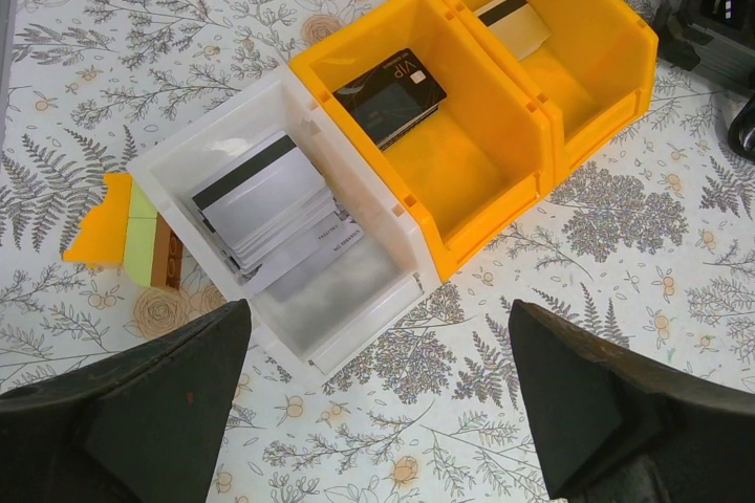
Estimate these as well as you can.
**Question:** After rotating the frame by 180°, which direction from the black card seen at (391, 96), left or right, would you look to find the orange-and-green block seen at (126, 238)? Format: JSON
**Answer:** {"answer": "right"}

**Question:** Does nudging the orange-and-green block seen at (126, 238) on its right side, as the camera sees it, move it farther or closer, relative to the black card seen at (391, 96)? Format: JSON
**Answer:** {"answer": "farther"}

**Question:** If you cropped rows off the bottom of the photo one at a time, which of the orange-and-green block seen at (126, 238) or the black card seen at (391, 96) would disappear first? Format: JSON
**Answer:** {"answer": "the orange-and-green block"}

